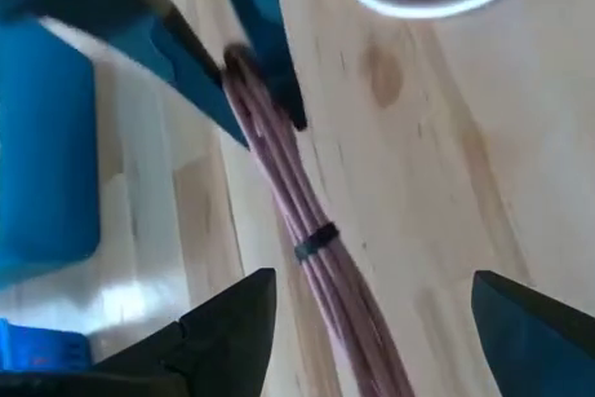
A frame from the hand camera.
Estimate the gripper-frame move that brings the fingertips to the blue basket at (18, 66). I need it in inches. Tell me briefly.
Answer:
You'd move 9 inches left, 2 inches up and 8 inches forward.
